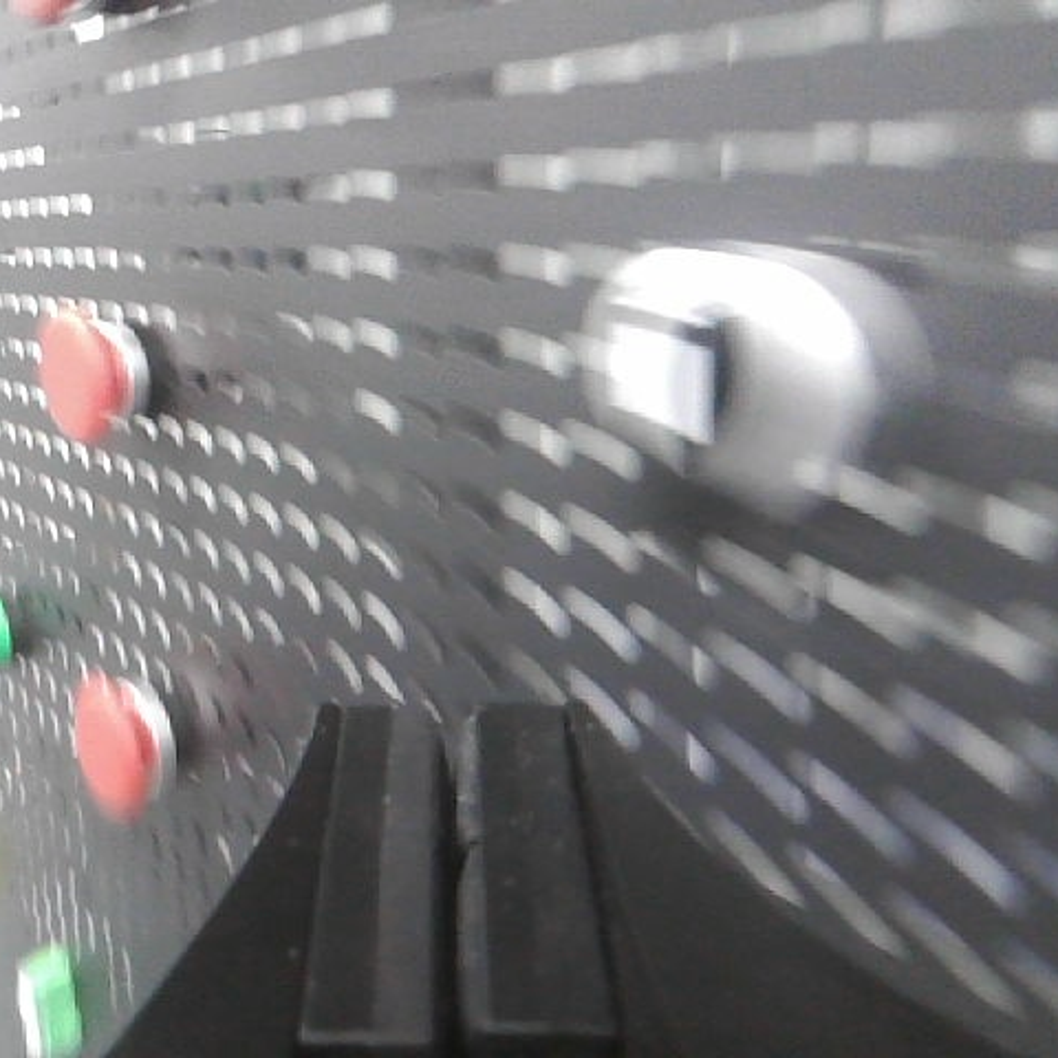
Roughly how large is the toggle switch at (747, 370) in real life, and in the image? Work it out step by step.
Physical size ≈ 4.0 cm
Endpoints: (694, 478), (807, 251)
Size in the image = √((807 − 694)² + (478 − 251)²) = 254 px
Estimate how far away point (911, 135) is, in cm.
13.9
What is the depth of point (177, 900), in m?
0.36
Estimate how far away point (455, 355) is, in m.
0.21
